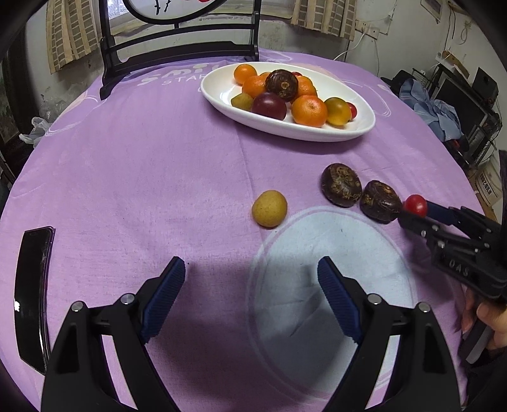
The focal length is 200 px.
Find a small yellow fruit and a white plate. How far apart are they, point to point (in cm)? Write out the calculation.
Small yellow fruit: at (270, 206), depth ≈ 13.6 cm
White plate: at (219, 87), depth ≈ 25.2 cm
Difference across the image ≈ 19.1 cm
Depth difference = 25.2 − 13.6 = 11.6 cm
Straight-line distance = √(difference across the image² + depth difference²) = √(19.1² + 11.6²) = 22.3 cm
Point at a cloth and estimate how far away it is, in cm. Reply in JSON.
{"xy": [143, 176], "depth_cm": 16.6}
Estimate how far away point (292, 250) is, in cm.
14.0
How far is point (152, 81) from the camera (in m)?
0.290
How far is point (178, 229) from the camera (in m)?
0.142
